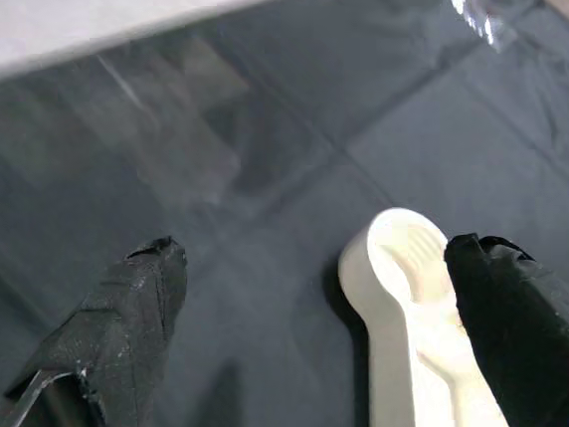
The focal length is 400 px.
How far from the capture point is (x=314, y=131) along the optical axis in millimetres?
288

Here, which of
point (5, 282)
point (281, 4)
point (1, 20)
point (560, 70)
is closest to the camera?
point (5, 282)

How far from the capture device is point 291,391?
7.71 inches

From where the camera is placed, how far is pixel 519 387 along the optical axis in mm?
75

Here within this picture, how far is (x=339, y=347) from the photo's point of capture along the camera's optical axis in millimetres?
216

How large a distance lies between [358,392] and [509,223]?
20.0 cm

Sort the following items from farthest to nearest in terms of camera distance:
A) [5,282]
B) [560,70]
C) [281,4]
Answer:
[560,70]
[281,4]
[5,282]

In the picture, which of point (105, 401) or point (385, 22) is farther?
point (385, 22)

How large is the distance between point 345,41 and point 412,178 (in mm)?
144

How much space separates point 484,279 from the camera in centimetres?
8.5

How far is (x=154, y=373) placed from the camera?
0.257ft

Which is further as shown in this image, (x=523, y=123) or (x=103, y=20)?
(x=523, y=123)

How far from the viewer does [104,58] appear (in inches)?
9.81

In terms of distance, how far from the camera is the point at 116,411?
0.065 metres

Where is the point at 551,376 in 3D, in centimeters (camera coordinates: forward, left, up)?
(6.7, -4.4, -2.7)

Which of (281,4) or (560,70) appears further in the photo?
(560,70)

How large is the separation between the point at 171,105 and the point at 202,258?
0.339 feet

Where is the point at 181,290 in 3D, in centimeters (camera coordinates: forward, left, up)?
(10.0, 2.5, -1.9)

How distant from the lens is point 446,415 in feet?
0.608

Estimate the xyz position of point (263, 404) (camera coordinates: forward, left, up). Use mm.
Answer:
(188, 10, -88)

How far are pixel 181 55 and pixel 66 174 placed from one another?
0.393 ft

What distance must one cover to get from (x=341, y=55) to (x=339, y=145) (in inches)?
4.04

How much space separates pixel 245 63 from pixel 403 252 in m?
0.177
